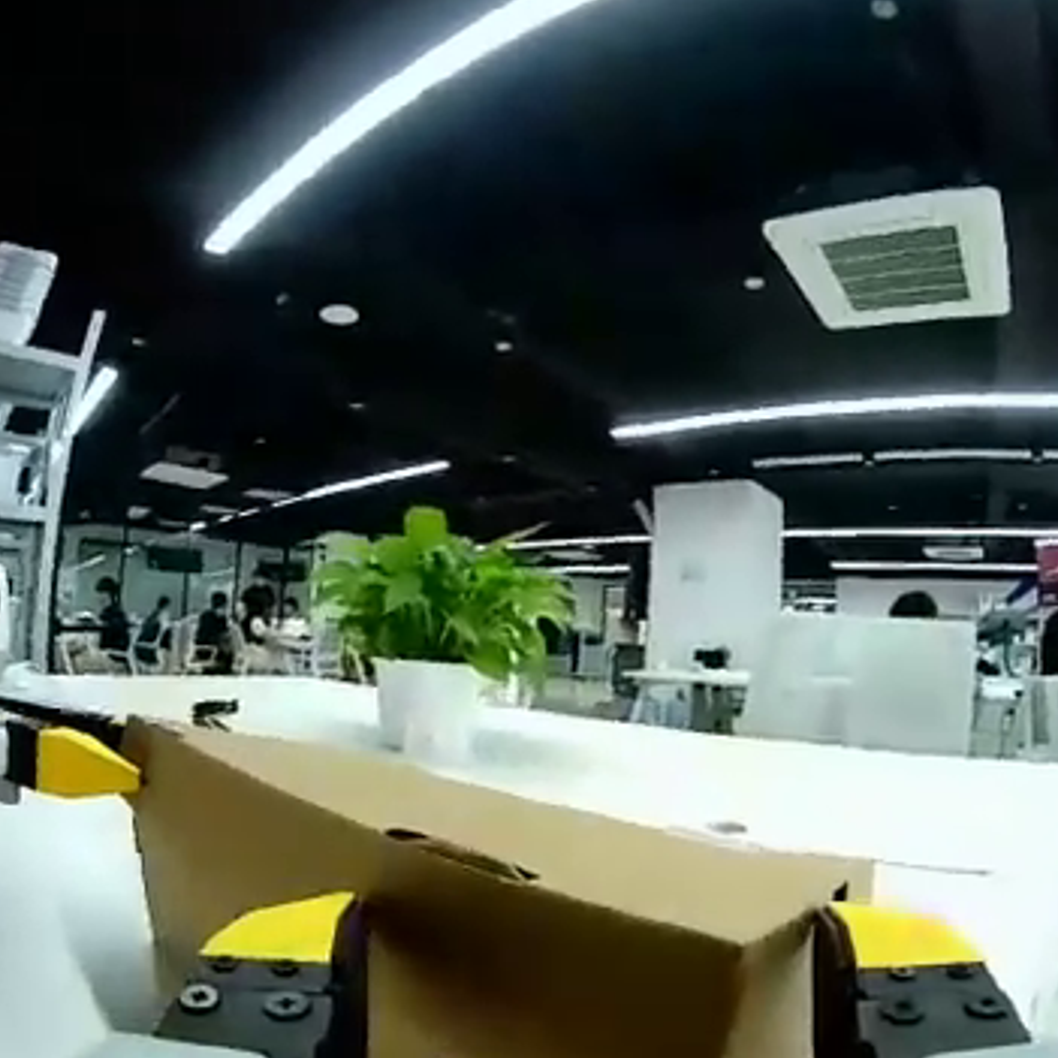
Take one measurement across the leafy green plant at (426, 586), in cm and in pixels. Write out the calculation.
Physical size ≈ 36.3 cm
Edge pixels: (321, 569), (568, 611)
Size in the image = √((568 − 321)² + (611 − 569)²) = 251 px
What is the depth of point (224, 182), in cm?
191.3
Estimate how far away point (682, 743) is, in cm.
108.6
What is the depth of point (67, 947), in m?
0.21
